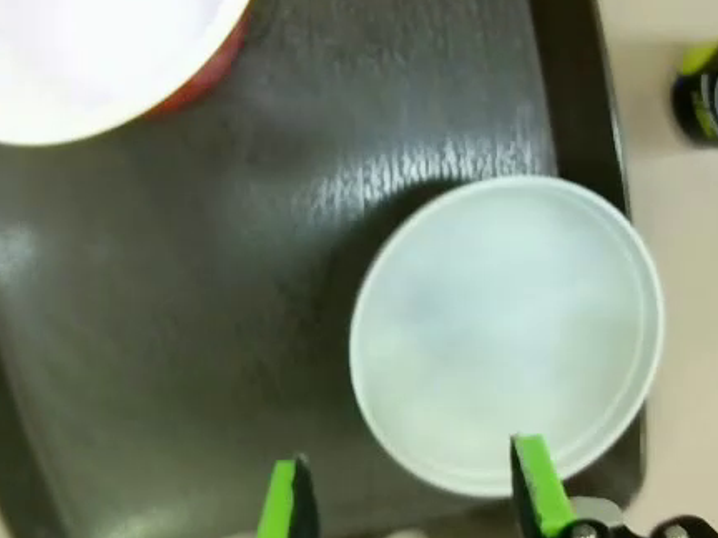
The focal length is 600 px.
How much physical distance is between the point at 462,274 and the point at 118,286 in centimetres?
13.1

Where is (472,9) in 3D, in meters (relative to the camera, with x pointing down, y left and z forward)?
(-0.102, -0.044, 0.218)

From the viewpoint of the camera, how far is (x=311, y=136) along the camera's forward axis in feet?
0.723

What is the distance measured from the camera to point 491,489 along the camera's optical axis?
0.205 metres

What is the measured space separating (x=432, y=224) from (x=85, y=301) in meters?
0.137

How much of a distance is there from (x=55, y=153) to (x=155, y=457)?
0.130 metres

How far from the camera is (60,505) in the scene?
0.235 meters

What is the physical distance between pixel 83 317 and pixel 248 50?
0.122m

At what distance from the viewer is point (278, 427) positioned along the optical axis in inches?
9.46

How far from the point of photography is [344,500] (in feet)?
0.815

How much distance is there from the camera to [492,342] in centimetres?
22.1

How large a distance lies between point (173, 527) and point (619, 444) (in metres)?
0.202

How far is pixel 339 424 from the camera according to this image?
0.794 ft

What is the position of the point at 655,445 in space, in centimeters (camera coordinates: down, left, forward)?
(8.7, -14.2, 25.9)

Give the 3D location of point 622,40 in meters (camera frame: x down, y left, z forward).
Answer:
(-0.097, -0.112, 0.227)

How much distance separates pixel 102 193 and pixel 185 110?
0.148 ft

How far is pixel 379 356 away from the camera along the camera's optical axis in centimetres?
20.9

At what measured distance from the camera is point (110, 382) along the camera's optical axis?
22.8 centimetres
